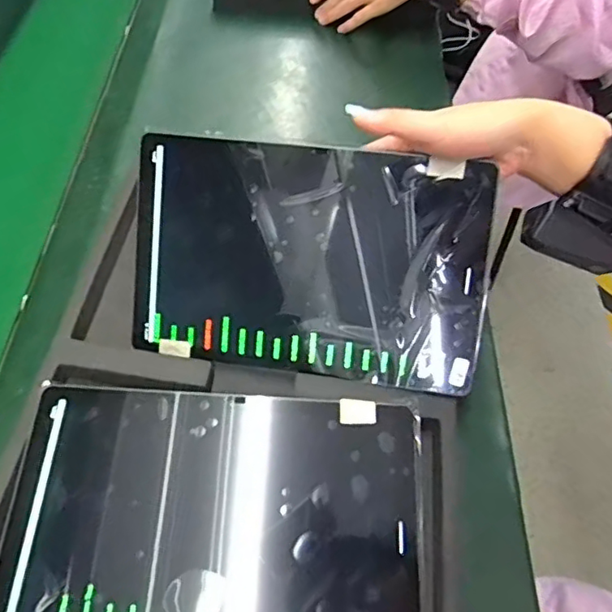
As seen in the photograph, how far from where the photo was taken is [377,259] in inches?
15.73

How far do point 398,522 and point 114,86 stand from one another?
1.731ft

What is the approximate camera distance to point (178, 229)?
0.41 m

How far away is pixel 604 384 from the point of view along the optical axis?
4.289 ft

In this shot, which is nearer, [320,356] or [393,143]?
[393,143]

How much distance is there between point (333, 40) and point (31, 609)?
63.7cm

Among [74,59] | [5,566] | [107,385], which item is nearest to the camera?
[5,566]

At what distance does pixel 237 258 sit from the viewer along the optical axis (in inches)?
16.21

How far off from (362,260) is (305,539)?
7.32 inches

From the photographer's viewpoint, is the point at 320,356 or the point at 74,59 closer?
the point at 320,356

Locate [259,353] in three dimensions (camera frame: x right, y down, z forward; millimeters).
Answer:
(-34, 34, 427)

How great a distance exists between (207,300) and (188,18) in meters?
0.44

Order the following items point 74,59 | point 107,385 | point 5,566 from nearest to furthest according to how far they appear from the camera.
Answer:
1. point 5,566
2. point 107,385
3. point 74,59

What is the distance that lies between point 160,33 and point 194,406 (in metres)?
0.49

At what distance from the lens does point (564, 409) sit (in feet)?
4.16

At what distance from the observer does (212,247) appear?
0.41 metres

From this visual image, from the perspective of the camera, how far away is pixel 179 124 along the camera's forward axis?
0.60 m

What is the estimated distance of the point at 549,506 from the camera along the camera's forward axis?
1.16m

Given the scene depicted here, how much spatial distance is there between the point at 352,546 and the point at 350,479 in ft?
0.13

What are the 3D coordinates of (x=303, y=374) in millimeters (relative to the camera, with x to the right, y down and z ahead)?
(-1, 48, 421)

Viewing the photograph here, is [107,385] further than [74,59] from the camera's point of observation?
No

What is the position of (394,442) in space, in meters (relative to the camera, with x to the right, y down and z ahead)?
(0.060, 0.091, 0.394)

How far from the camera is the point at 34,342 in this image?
450mm
